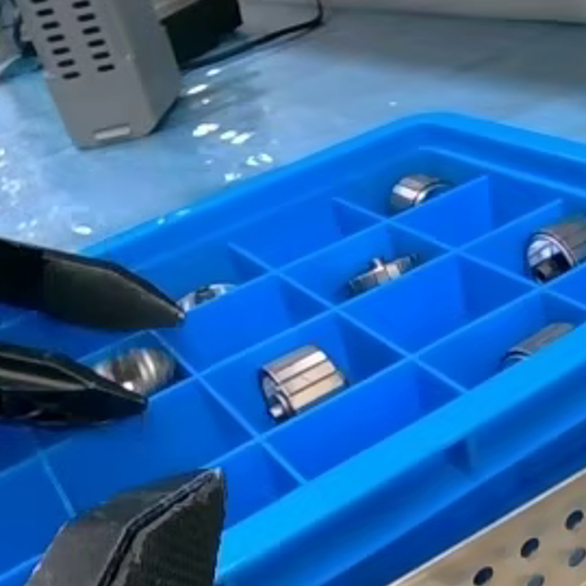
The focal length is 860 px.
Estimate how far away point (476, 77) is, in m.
0.656
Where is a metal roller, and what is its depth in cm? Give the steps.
Position in the image: (300, 380)
Opposite edges: (265, 397), (333, 363)
Size in the image = sqrt((333 - 265)^2 + (397 - 363)^2) = 76 px
Actual size ≈ 2.5 cm
Distance from the camera = focal length * actual size / size in the image = 860 * 2.5 / 76 = 28.3 cm
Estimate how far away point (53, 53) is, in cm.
68.3
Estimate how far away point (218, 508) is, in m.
0.094
